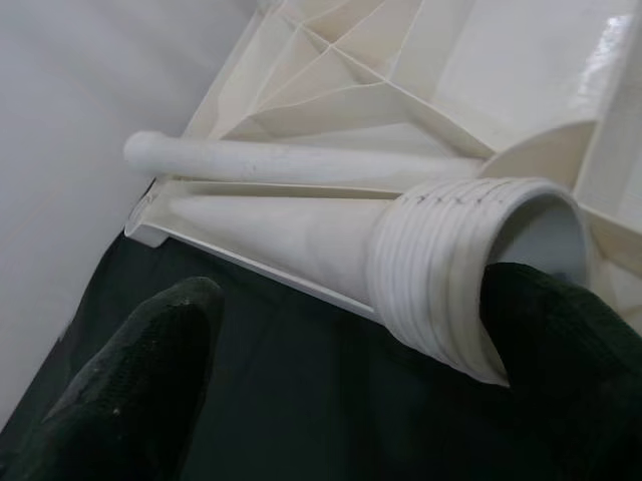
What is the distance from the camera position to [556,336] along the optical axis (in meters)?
0.07

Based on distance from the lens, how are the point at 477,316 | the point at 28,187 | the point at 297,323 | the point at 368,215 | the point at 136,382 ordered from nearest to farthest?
the point at 136,382
the point at 477,316
the point at 368,215
the point at 297,323
the point at 28,187

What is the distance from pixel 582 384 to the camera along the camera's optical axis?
65 millimetres

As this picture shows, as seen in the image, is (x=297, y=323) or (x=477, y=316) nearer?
(x=477, y=316)

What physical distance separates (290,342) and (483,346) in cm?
18.3

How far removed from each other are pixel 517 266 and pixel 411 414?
0.12 m

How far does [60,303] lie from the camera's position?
53.6 cm

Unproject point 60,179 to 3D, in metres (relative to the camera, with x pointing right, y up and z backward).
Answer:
(-0.341, 0.075, -0.516)

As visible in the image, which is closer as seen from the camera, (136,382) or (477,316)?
(136,382)

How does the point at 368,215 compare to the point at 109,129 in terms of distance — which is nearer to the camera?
the point at 368,215

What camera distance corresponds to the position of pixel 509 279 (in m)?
0.08

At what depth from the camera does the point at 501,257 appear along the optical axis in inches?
3.80

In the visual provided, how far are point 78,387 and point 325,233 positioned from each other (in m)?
0.09

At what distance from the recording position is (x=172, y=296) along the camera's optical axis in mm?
83

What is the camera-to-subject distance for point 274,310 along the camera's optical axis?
11.01 inches

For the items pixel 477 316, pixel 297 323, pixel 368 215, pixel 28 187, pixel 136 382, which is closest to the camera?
pixel 136 382

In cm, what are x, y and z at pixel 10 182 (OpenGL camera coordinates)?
(-38.4, 6.7, -48.9)

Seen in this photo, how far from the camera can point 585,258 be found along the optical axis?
0.10 metres

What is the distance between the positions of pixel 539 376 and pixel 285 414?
0.605ft

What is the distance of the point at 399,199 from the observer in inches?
4.26

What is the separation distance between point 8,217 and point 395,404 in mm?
531

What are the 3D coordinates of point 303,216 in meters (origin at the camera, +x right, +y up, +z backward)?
(-0.009, 0.008, -0.158)

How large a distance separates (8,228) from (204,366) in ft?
1.80
